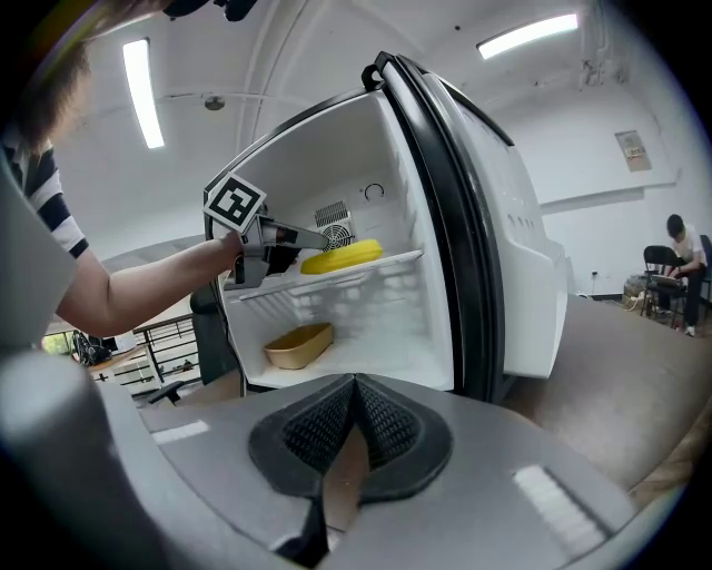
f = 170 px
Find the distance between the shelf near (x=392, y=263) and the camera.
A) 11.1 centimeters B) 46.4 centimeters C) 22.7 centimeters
C
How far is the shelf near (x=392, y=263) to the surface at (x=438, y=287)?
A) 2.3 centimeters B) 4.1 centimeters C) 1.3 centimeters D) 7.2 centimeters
D
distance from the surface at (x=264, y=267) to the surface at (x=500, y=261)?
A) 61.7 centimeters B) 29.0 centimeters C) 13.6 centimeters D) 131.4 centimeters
B
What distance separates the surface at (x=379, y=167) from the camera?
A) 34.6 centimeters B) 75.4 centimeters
A
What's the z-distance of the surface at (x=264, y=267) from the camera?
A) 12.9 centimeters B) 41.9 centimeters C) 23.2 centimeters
C
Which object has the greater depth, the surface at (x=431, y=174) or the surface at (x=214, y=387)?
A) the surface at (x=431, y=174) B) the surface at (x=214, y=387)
B
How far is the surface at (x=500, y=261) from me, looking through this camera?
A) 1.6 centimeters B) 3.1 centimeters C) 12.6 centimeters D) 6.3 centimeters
C
